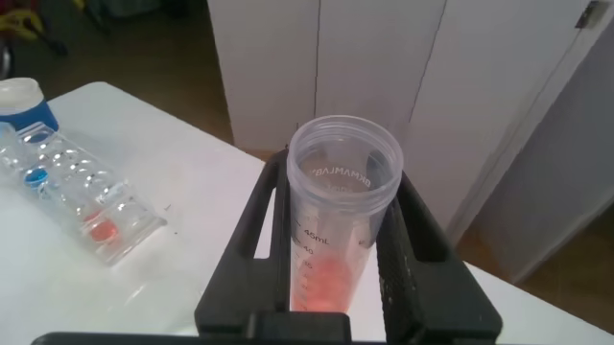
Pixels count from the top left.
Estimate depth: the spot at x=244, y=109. About 141.5 cm
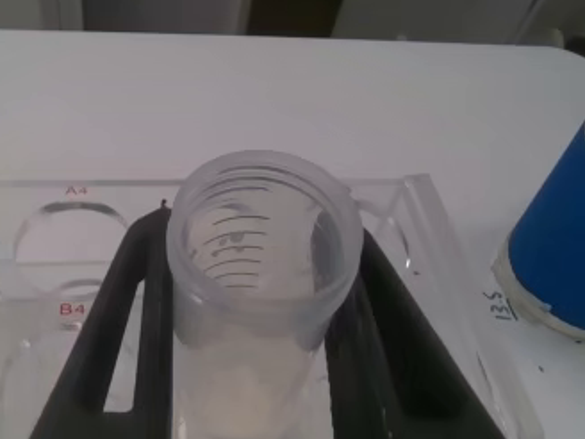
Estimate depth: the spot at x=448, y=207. About 27.1 cm
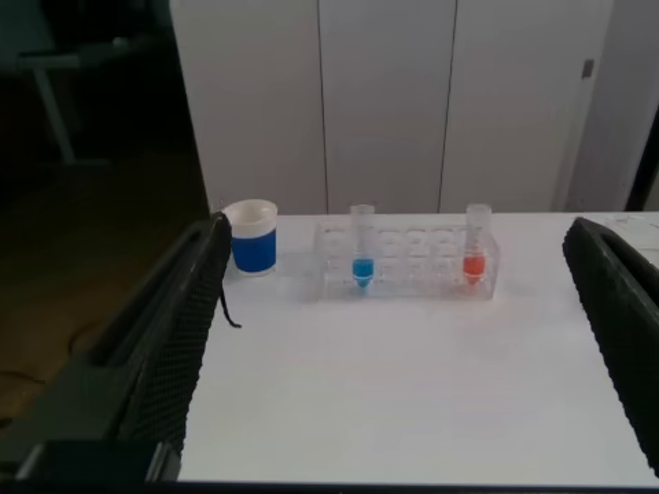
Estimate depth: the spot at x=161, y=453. About 6.3 cm
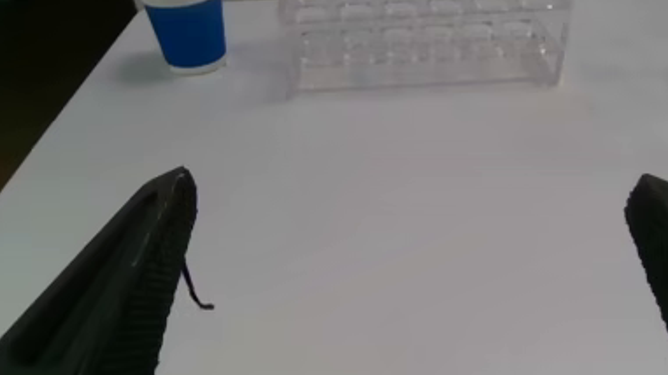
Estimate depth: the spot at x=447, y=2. About 48.4 cm
